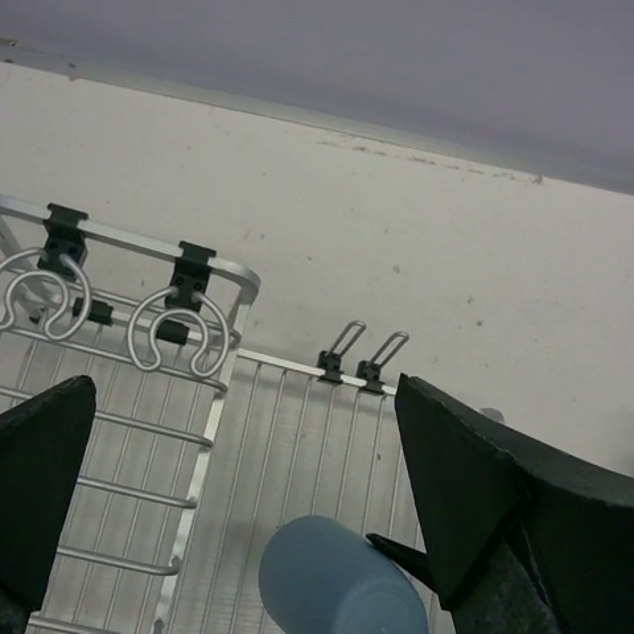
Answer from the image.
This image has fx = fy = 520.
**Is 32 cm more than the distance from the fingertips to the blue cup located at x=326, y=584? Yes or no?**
yes

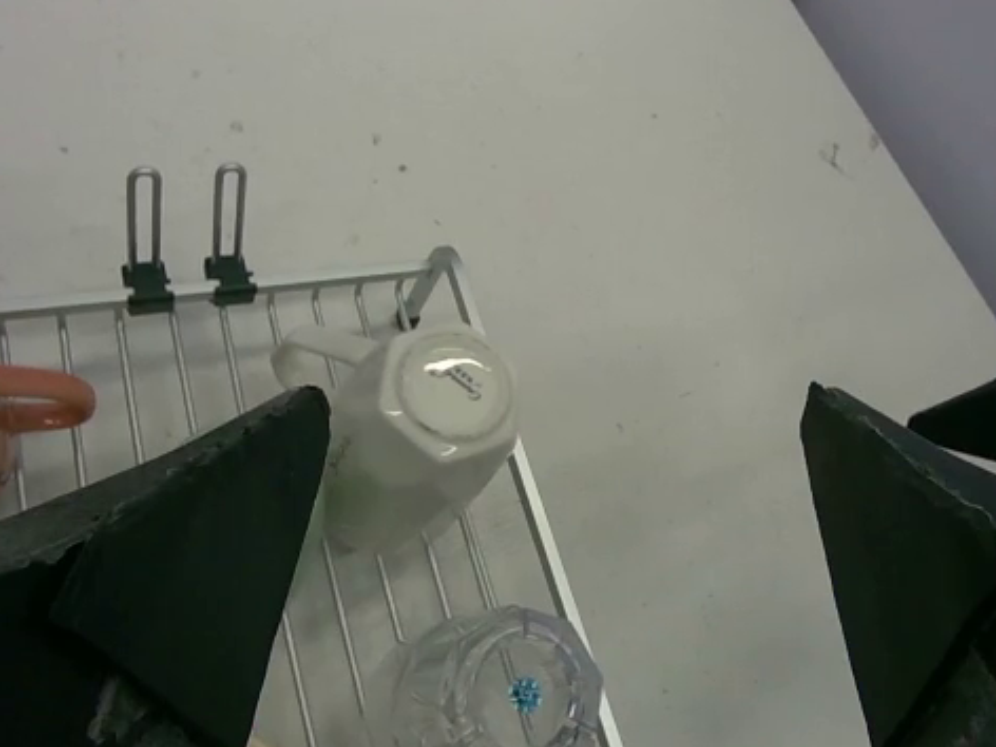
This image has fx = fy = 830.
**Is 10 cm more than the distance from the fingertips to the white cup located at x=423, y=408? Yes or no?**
no

